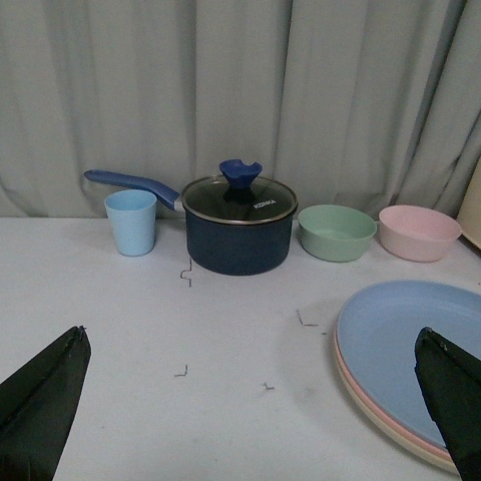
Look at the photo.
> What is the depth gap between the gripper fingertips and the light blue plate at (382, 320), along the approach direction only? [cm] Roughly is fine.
approx. 28 cm
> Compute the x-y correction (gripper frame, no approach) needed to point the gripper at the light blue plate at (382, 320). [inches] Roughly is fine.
8 in to the right and 9 in down
